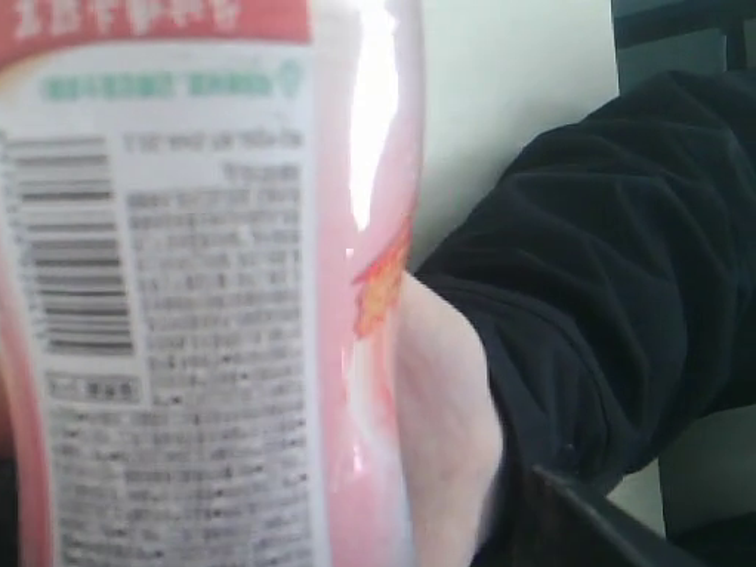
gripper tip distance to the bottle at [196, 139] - 3 in.
